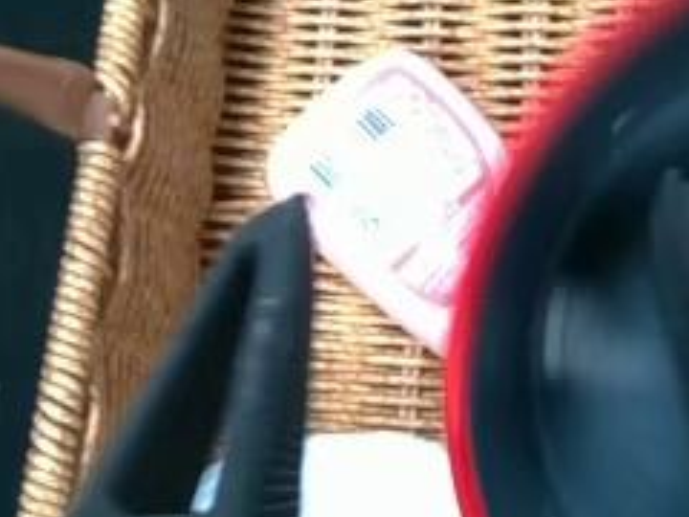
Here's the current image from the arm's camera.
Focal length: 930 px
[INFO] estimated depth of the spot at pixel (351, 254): 22.5cm
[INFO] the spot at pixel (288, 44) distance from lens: 27.5cm
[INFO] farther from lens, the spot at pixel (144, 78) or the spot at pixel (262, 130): the spot at pixel (262, 130)
